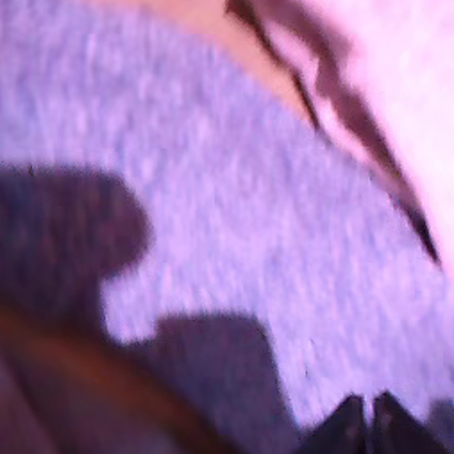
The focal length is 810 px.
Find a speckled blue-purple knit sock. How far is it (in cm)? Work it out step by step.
Location: (224, 243)
Edge pixels: (199, 407), (357, 169)
Size in pixels = √((357 - 199)² + (407 - 169)²) = 286 px
Actual size ≈ 9.3 cm
Distance from the camera = focal length · actual size / size in pixels = 810 · 9.3 / 286 = 26.3 cm
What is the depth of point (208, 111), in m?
0.229
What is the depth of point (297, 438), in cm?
22.7
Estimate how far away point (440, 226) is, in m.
0.258
